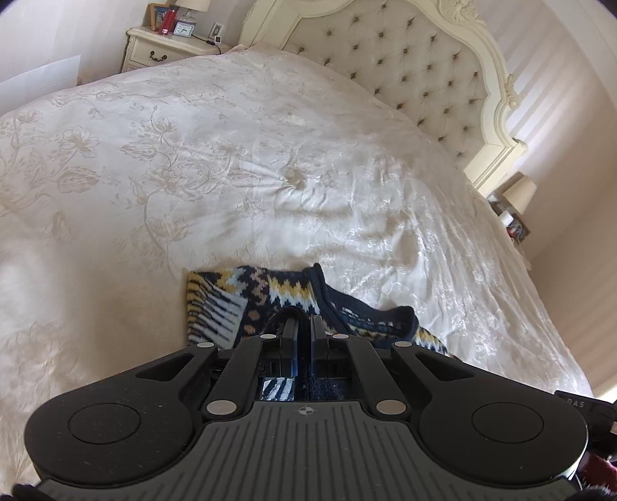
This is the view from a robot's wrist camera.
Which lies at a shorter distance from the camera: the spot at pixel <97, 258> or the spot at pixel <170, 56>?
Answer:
Should be the spot at pixel <97, 258>.
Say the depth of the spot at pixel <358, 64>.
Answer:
Its depth is about 1272 mm.
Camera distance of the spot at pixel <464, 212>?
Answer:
Roughly 1073 mm.
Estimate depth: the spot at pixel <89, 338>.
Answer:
Roughly 190 mm.
